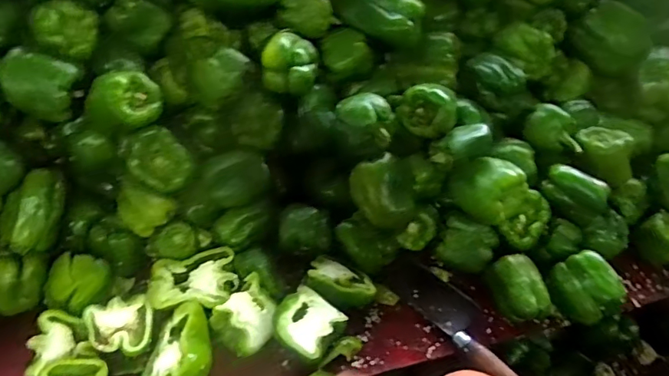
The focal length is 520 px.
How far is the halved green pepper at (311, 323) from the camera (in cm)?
61.2
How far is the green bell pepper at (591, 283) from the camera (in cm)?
64.9
